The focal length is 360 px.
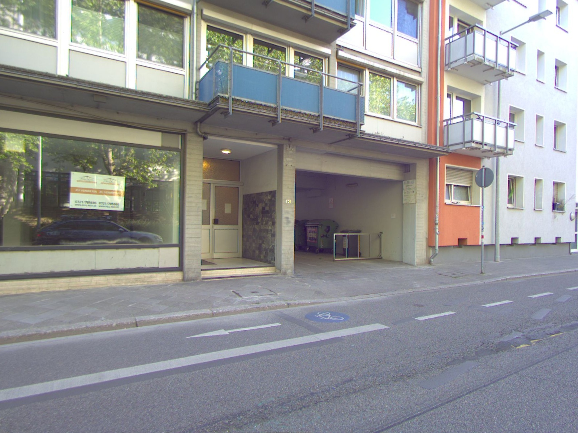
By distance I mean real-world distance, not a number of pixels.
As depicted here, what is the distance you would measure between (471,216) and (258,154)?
865cm

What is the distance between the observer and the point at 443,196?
13.4 m

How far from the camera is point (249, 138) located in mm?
9198

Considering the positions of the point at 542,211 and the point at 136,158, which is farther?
the point at 542,211

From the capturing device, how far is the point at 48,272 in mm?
6789

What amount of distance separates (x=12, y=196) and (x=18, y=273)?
17.9 ft

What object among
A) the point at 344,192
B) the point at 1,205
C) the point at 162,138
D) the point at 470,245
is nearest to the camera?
the point at 162,138

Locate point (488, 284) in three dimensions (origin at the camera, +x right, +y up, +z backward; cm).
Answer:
(500, -163, -903)

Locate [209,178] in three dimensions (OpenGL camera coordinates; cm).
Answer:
(-246, 114, -1094)

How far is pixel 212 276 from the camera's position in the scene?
27.4 ft

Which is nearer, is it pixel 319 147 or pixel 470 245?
pixel 319 147

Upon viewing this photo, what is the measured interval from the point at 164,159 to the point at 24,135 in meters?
2.99

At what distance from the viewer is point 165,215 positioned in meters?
9.02

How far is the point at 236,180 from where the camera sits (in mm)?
11414

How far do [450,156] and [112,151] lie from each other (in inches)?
434

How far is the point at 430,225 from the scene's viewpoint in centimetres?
1235

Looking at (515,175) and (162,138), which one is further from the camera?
(515,175)

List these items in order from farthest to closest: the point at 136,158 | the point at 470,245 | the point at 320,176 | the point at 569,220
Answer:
1. the point at 569,220
2. the point at 320,176
3. the point at 470,245
4. the point at 136,158

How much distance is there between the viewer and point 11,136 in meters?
6.75

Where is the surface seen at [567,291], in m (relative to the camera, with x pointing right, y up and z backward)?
(6.35, -1.65, -8.25)

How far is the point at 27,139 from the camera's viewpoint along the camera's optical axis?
24.1 feet

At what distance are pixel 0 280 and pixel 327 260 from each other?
336 inches

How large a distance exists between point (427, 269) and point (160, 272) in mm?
7855
